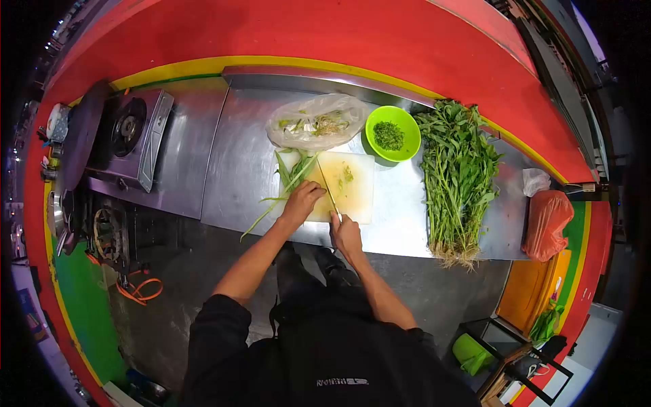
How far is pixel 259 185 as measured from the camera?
1.938 feet

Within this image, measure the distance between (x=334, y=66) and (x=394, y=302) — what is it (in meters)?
0.639

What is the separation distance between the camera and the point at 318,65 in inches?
20.09

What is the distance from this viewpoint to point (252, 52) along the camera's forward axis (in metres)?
0.479

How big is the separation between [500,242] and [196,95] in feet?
4.480

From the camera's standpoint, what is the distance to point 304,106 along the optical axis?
543 millimetres

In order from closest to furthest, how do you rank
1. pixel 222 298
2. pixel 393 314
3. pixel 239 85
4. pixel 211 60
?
1. pixel 222 298
2. pixel 393 314
3. pixel 211 60
4. pixel 239 85

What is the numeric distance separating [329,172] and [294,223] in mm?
191

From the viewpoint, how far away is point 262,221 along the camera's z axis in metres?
0.582

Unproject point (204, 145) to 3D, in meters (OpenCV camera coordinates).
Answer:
(-0.394, -0.194, 0.588)

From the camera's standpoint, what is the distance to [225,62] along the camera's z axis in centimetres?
48.2

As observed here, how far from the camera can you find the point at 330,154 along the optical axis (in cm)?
60.1

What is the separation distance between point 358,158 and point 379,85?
0.239 meters

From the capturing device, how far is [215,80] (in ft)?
1.913

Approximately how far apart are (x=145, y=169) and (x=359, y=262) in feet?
2.374

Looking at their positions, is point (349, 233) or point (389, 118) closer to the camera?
point (349, 233)

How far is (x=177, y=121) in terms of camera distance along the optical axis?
1.930ft

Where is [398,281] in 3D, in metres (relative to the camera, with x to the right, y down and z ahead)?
(0.600, 0.618, 1.513)

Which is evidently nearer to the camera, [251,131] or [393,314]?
[393,314]

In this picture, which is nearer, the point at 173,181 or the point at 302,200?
the point at 302,200

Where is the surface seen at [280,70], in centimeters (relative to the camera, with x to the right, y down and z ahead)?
(-13.0, -40.8, 52.7)

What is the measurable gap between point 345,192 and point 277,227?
0.749 ft

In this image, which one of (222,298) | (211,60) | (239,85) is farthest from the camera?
(239,85)
